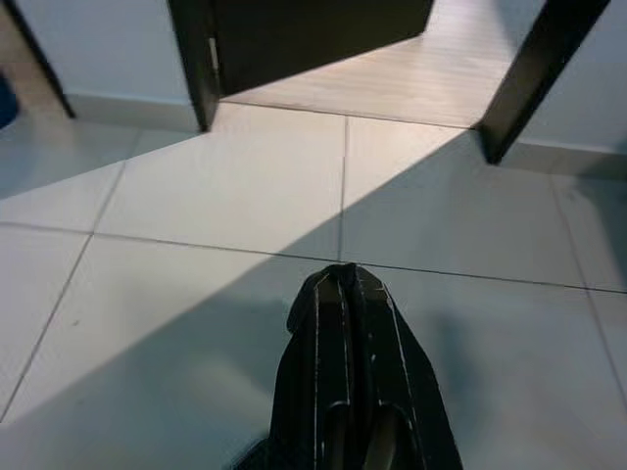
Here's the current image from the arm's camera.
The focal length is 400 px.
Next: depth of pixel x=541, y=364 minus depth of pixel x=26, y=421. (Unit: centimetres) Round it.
13
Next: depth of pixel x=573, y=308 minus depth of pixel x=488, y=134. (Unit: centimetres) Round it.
-21
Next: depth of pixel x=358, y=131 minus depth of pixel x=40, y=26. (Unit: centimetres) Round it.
27
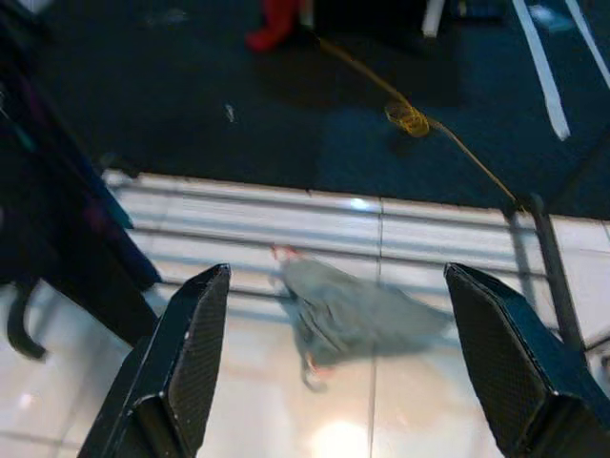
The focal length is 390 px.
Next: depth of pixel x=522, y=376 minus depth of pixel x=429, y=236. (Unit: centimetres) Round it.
-85
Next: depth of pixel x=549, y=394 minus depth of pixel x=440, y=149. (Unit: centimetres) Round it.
-98
